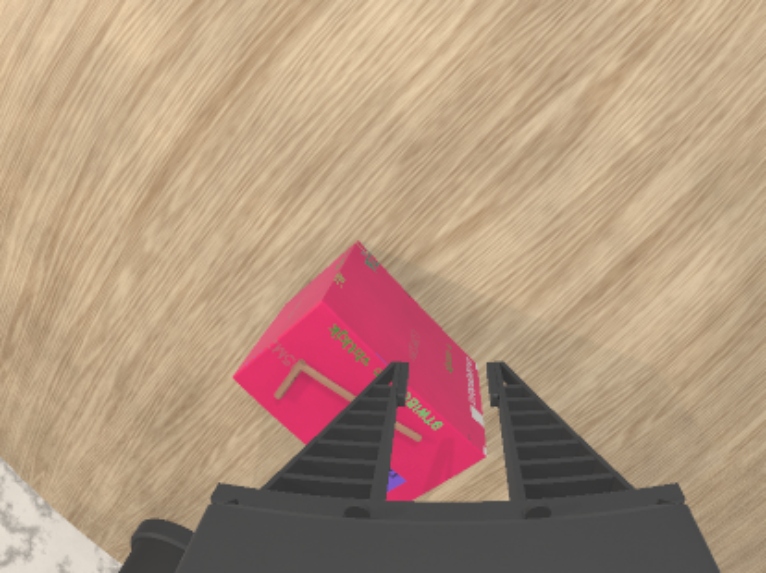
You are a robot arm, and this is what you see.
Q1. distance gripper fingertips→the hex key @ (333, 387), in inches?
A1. 2.2

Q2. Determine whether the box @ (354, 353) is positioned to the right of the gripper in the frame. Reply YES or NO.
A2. NO

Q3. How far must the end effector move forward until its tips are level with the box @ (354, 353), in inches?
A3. 1.1

